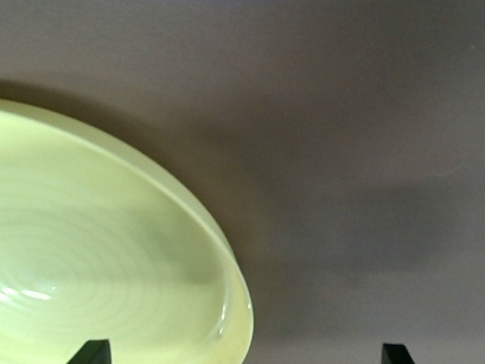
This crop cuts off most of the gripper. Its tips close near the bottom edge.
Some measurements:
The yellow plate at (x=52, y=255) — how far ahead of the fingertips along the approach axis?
31 mm
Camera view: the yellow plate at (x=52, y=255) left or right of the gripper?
Left
